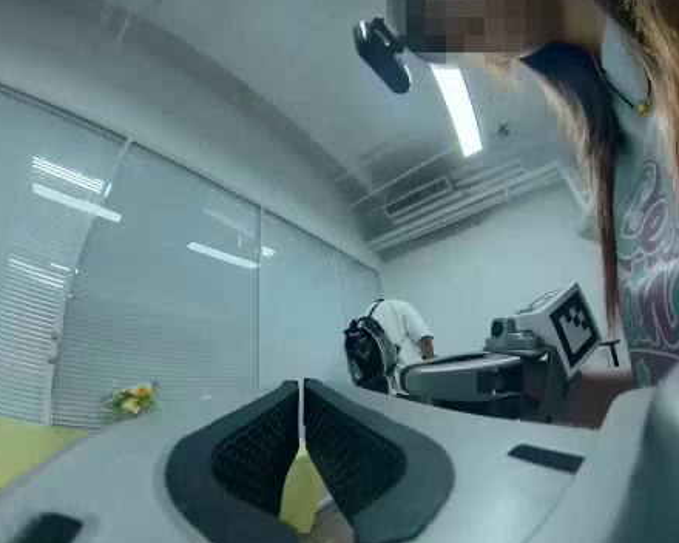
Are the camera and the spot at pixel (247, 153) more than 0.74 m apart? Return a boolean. True
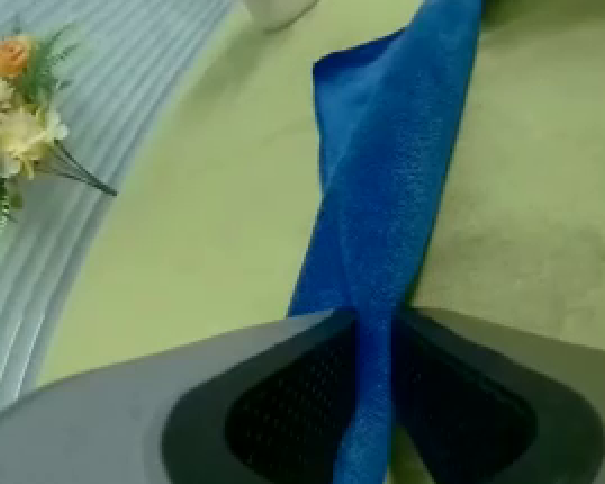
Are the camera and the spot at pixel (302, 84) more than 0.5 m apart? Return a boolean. False
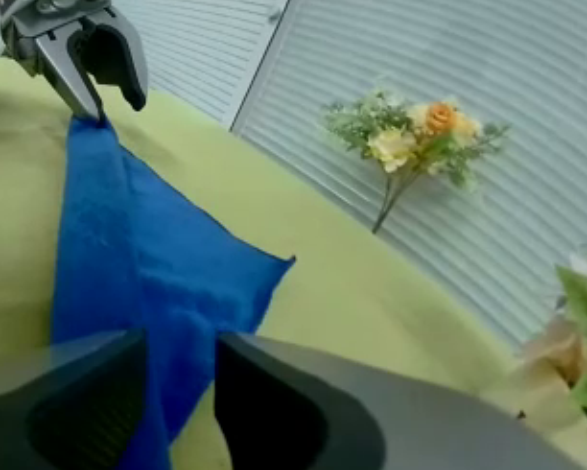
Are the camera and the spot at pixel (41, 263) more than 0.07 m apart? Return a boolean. True
